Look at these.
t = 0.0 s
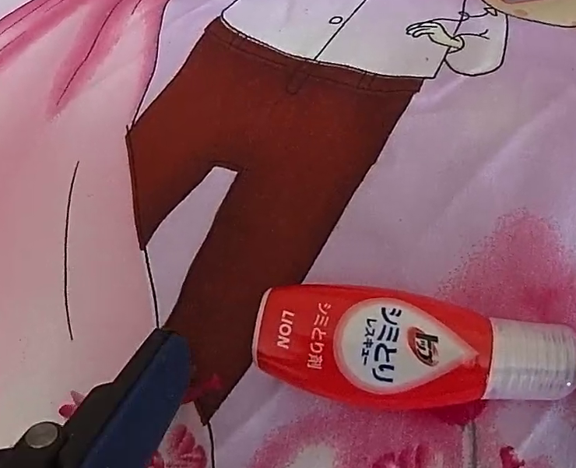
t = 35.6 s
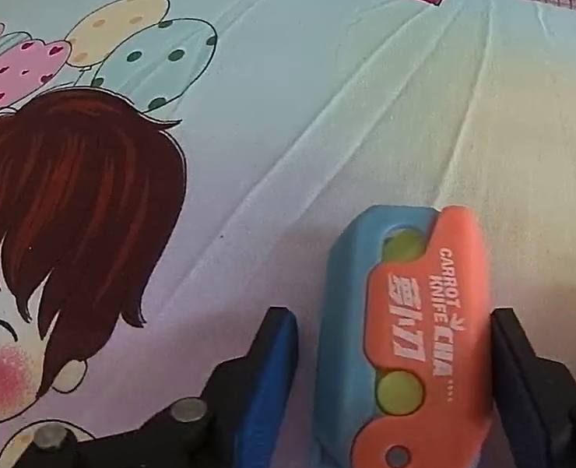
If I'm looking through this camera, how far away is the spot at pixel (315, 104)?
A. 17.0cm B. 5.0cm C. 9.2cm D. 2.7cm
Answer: A
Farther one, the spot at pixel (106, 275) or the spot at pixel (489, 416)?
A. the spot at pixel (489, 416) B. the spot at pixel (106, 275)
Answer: B
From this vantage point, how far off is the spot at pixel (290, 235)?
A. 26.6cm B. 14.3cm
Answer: B
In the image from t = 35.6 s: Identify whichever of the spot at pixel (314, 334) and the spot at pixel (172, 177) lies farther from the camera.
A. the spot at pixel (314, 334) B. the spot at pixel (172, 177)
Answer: B
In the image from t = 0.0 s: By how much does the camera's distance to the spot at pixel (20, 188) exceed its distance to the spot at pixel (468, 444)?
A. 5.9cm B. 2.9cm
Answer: A
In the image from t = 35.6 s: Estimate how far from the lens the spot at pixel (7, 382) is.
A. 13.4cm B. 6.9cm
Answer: A
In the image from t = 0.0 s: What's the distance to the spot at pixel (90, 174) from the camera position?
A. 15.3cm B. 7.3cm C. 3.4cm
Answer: A
